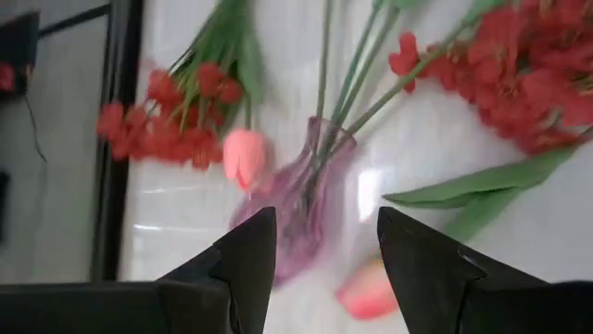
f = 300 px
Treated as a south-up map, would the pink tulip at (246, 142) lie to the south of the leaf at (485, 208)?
Yes.

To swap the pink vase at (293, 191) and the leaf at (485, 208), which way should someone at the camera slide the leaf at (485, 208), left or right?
Left.

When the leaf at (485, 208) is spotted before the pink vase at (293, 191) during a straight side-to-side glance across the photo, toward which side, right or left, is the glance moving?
Left.

